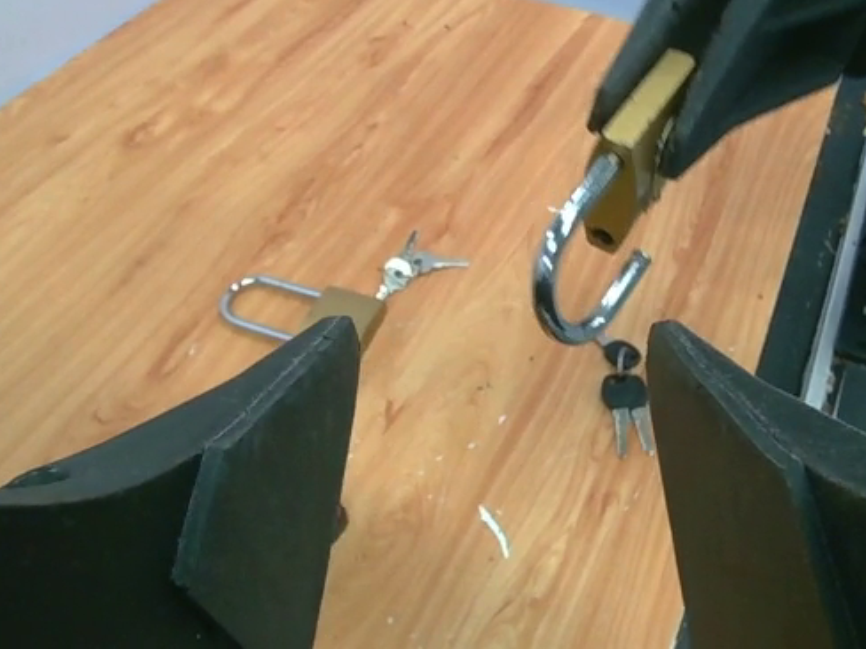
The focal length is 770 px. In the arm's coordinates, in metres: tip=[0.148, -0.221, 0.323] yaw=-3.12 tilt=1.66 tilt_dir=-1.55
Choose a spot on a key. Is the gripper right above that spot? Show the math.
Key: pixel (623, 387)
Where the gripper would land: below the picture
Offset right in the picture ≈ 0.069 m
Offset up in the picture ≈ 0.186 m
Picture right, in the arm's axes = (cos(yaw), sin(yaw)) = (cos(-3.12), sin(-3.12)) = (-1.000, -0.022)
Picture up, in the arm's axes = (-sin(yaw), cos(yaw)) = (0.022, -1.000)
Move = offset right · picture right + offset up · picture up = 0.069 · (-1.000, -0.022) + 0.186 · (0.022, -1.000) = (-0.065, -0.188) m
Target = tip + move = (0.148, -0.221) + (-0.065, -0.188) = (0.083, -0.409) m
Length of the move = √((-0.065)² + (-0.188)²) = 0.199 m
Lined up (within 0.02 m)? 0.199 ≥ 0.02, so no
